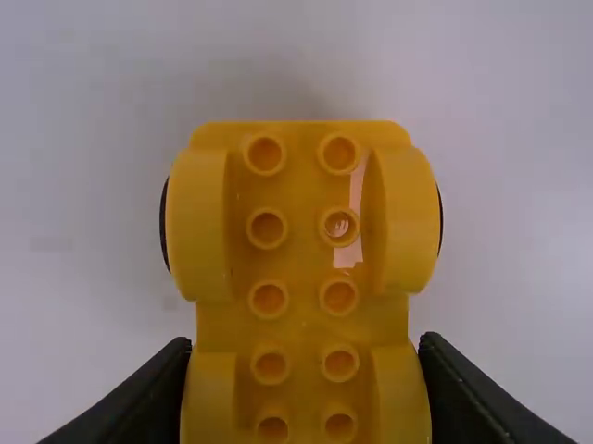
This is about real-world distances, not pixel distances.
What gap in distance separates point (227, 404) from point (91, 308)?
0.305ft

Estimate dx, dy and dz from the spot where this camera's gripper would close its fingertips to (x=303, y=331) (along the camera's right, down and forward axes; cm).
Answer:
(-0.1, -1.1, -1.6)

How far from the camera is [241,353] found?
0.08 meters

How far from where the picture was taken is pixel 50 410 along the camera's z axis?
15.7 cm

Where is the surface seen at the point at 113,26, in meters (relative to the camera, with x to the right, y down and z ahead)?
(-0.055, -0.058, 0.104)

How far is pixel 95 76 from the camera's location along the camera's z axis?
10.8 centimetres

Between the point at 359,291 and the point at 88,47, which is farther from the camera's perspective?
the point at 88,47

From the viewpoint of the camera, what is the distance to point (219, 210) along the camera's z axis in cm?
6.7

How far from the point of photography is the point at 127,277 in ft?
0.43

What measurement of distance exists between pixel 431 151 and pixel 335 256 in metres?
0.06

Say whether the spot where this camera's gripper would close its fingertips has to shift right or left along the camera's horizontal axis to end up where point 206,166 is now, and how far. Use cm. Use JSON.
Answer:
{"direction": "left", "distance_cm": 1.9}

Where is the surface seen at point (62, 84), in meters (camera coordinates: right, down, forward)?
(-0.074, -0.043, 0.109)

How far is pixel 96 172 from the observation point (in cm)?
11.9

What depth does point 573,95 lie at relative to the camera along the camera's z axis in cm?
10.7

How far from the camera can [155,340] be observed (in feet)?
0.47

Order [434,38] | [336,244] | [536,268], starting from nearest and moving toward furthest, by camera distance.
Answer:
[336,244], [434,38], [536,268]

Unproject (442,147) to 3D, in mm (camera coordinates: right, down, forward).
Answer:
(43, -25, 114)

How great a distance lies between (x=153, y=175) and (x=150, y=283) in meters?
0.04

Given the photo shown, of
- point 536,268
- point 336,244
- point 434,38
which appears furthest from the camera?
point 536,268

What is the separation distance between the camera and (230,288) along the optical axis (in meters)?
0.07

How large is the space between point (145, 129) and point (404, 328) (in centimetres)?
9.6

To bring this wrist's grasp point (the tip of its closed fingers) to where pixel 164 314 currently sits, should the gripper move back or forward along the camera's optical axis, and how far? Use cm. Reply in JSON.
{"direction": "forward", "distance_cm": 4.3}

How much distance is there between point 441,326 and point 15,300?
0.535ft

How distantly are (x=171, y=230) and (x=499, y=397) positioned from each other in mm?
66

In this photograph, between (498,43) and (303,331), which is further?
(498,43)

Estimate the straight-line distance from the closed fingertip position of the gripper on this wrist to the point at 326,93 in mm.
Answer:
76

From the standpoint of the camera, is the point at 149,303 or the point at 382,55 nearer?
the point at 382,55
